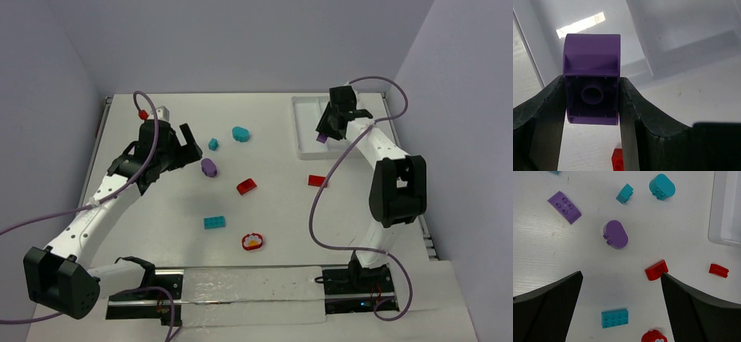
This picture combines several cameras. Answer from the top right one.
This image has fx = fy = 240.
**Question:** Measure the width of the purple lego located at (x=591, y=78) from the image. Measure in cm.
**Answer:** Around 3.1 centimetres, I'd say.

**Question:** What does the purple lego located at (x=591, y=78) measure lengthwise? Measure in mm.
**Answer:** Around 54 millimetres long.

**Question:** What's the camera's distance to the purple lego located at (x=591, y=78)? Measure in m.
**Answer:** 0.135 metres from the camera.

